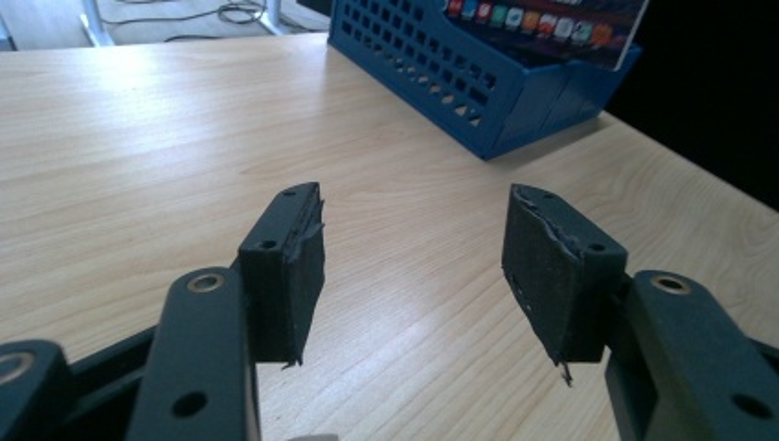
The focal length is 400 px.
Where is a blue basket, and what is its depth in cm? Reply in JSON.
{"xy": [502, 103], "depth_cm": 33.9}
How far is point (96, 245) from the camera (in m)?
0.217
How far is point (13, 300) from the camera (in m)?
0.187
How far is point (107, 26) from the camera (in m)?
1.566
